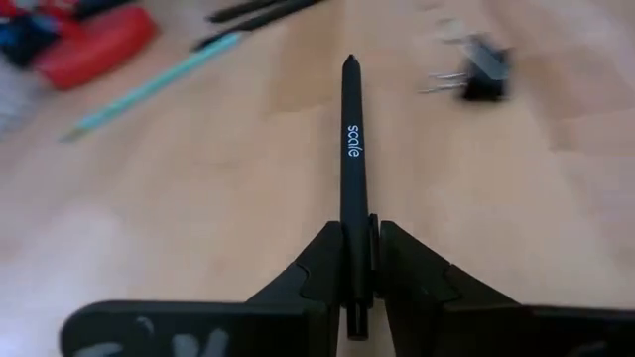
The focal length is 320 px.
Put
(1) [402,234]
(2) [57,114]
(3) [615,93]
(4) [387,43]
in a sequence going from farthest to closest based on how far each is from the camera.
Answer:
(2) [57,114] > (4) [387,43] > (3) [615,93] > (1) [402,234]

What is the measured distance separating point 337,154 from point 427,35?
0.102 metres

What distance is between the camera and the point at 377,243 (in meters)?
0.101

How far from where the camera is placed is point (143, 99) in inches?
10.95

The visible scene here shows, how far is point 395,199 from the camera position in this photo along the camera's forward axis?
131 millimetres

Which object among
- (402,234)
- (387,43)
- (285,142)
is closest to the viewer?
(402,234)

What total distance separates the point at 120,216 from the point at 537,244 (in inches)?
7.98

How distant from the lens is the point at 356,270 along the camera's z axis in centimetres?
9.2

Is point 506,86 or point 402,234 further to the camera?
point 506,86

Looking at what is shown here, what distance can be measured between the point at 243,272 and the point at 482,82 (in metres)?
0.136

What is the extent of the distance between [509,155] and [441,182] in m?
0.029

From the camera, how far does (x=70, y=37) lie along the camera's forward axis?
0.384 m

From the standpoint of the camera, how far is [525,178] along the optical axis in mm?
119

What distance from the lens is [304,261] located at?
2.93 inches

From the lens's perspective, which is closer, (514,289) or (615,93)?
(514,289)

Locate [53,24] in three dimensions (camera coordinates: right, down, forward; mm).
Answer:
(-322, -189, 383)

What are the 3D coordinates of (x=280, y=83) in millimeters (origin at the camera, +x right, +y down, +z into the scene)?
(-27, -66, 217)

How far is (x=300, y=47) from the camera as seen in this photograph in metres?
0.240

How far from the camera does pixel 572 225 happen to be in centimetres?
10.4

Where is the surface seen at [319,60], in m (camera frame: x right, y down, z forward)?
(0.000, -0.082, 0.218)

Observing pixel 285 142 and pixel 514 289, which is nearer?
pixel 514 289

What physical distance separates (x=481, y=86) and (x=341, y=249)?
11.3 centimetres

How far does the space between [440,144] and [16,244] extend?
258mm
